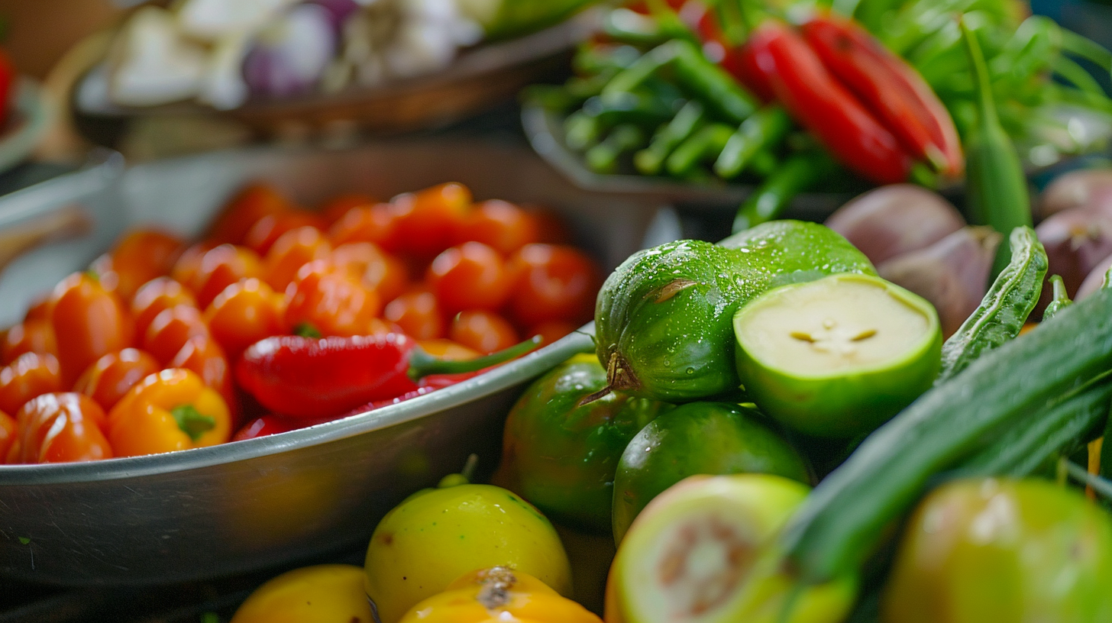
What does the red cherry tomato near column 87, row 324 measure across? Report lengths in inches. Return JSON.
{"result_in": 1.1}
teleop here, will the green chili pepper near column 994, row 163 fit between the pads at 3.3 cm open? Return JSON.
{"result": true}
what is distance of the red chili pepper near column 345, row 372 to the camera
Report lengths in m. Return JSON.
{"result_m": 0.313}
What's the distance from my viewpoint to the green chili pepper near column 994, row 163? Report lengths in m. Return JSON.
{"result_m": 0.376}
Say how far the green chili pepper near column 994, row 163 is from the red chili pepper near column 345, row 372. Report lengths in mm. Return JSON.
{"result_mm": 230}
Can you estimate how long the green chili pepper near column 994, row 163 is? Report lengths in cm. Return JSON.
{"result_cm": 8.6}
